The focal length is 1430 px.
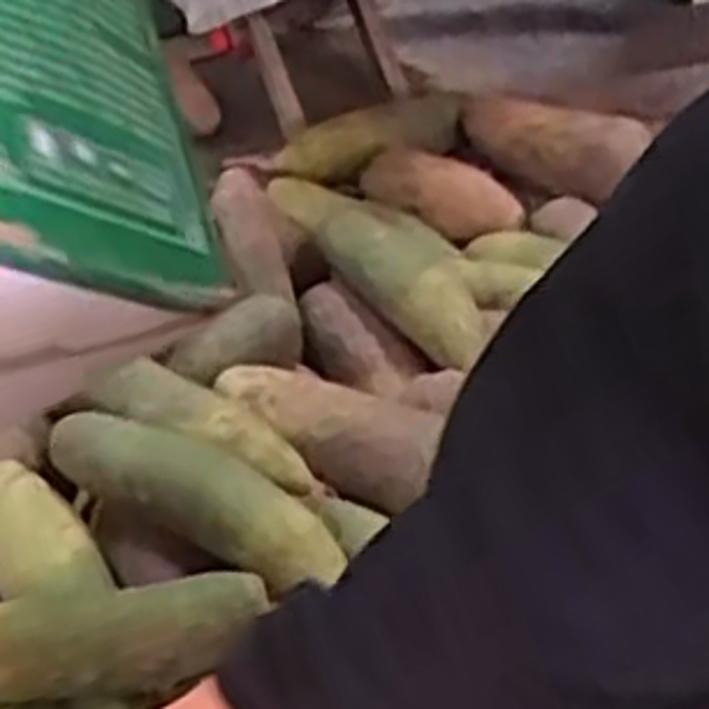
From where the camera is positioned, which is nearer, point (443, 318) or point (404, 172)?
point (443, 318)

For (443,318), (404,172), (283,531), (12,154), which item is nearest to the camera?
(12,154)

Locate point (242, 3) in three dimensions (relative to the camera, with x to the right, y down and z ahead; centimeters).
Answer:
(-9.1, -28.0, 117.1)

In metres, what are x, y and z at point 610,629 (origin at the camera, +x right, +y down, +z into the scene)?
(0.051, 0.055, 0.281)

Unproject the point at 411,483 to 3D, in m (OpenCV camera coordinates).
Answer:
(0.034, 0.078, 0.864)

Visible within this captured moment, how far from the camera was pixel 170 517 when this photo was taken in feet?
2.609

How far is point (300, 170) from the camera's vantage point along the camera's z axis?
1.263 metres

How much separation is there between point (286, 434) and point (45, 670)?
0.769ft

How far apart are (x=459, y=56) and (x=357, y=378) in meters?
0.510

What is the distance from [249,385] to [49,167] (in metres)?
0.474

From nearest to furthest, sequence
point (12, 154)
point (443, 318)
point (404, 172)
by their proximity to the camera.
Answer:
point (12, 154)
point (443, 318)
point (404, 172)

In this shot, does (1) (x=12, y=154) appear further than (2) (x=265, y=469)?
No

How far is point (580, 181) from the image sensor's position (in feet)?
3.912

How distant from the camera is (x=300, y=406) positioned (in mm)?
913

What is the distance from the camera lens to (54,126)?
18.28 inches

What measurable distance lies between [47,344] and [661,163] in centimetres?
27.3

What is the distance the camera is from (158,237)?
1.644ft

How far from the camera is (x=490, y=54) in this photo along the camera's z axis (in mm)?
1449

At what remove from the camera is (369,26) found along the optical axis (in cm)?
141.3

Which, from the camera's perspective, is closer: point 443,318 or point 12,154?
point 12,154

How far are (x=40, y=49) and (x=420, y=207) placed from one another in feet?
2.370

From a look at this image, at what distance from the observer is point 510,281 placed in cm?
104.6

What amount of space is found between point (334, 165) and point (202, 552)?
546mm
